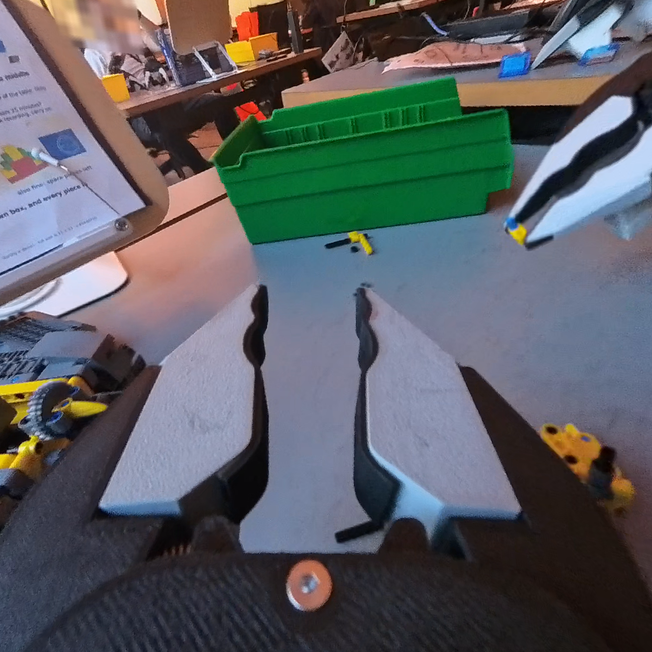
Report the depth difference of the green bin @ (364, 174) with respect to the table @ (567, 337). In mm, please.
around 119 millimeters
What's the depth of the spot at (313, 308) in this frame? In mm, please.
around 325 millimeters
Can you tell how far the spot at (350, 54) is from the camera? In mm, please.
around 3061 millimeters
